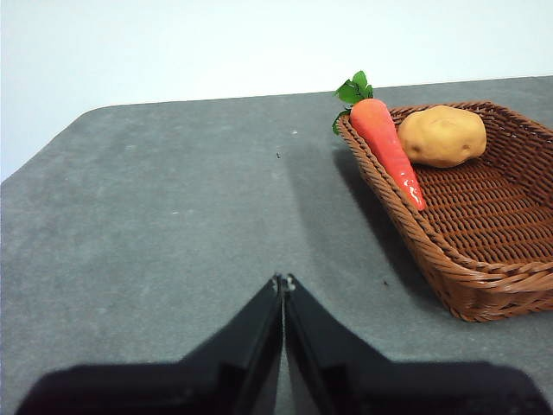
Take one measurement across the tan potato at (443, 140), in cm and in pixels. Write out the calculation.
Real size ≈ 6.5 cm
Opposite edges: (434, 107), (451, 166)
Size in pixels = √((451 − 434)² + (166 − 107)²) = 61 px
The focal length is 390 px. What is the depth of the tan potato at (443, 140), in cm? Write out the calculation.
Distance = focal length × real size ÷ size in pixels = 390 × 6.5 ÷ 61 = 41.6 cm
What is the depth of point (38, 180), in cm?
46.7
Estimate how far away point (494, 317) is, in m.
0.256
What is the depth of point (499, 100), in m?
0.645
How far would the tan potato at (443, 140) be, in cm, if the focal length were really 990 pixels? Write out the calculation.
Distance = focal length × real size ÷ size in pixels = 990 × 6.5 ÷ 61 = 105.5 cm
